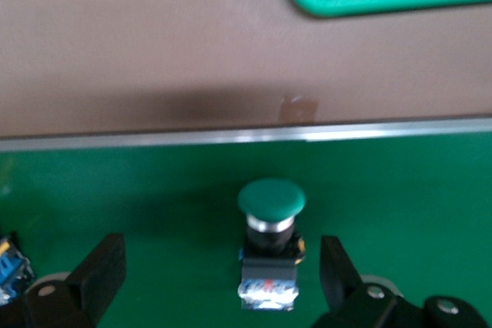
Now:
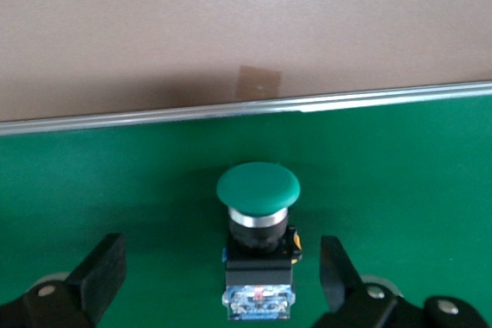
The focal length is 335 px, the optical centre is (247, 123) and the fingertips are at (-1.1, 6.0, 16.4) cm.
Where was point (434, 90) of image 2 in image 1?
[449, 121]
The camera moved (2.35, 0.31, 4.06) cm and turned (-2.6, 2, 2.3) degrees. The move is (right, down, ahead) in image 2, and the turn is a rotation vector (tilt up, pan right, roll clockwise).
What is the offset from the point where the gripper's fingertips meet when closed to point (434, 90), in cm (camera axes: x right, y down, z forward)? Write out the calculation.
Same point in image 1: (449, 121)
Lens distortion: small, but the parallax is too slight for a reliable depth
Estimated depth ≈ 17.3 cm
Right of the camera = (x - centre x) · depth / focal length = (434 - 247) · 17.3 / 335 = 9.7 cm
Down from the camera = (y - centre y) · depth / focal length = (90 - 123) · 17.3 / 335 = -1.7 cm
From the fingertips = (right, down, depth) - fingertips = (9.7, -1.7, 17.3) - (-1.1, 6.0, 16.4) = (10.8, -7.7, 0.9) cm
Is that point where the fingertips would close? no
